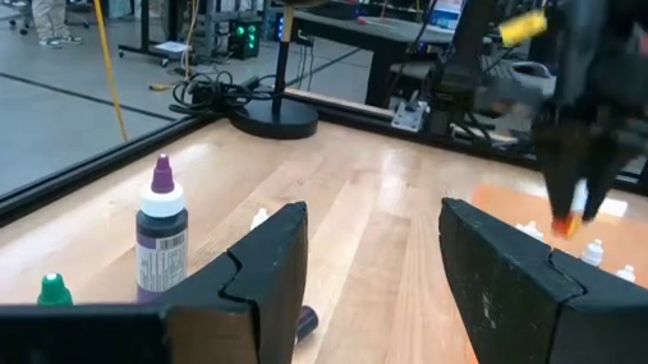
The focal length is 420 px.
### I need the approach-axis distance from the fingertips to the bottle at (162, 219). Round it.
14 centimeters

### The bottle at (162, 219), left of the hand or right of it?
Left

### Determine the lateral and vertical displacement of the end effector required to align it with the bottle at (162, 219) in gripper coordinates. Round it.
12 centimeters left, 9 centimeters down

